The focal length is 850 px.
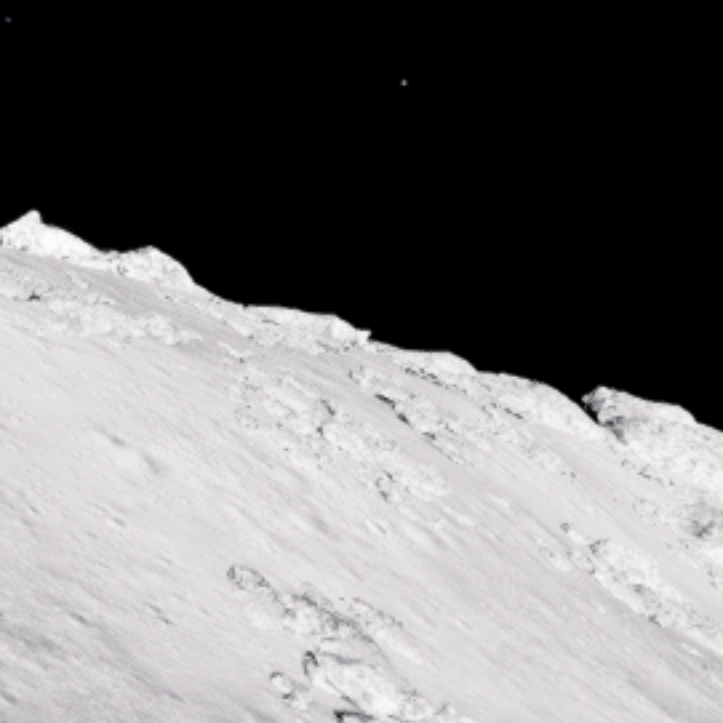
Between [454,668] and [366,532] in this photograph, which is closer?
[454,668]

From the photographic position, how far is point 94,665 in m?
12.5

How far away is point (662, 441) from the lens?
2837 inches

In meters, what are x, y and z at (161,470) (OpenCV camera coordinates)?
(-4.96, 2.64, 20.63)

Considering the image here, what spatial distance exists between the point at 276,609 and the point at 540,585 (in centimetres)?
1216

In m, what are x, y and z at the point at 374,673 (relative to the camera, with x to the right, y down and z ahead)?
(0.14, 5.58, 15.99)

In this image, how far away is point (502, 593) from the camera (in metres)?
24.8

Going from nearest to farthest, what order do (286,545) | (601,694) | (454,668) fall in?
1. (454,668)
2. (286,545)
3. (601,694)

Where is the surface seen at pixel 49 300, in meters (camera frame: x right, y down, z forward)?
(-11.11, -2.17, 29.05)

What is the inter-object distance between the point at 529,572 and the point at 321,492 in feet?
24.2

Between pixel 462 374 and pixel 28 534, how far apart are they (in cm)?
4927

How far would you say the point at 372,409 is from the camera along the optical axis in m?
35.6

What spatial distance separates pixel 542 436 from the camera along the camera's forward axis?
184 ft

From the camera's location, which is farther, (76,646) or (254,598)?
(254,598)

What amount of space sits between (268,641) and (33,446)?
687 centimetres

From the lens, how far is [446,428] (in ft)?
132

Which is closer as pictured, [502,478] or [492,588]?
[492,588]

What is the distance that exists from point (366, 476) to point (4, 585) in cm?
1457

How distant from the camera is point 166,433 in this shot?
75.1 ft

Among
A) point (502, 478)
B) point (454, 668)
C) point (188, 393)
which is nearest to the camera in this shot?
point (454, 668)

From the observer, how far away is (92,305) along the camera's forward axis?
2905 cm

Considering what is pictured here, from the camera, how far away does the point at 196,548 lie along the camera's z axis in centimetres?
1804

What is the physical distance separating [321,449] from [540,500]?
49.2 ft
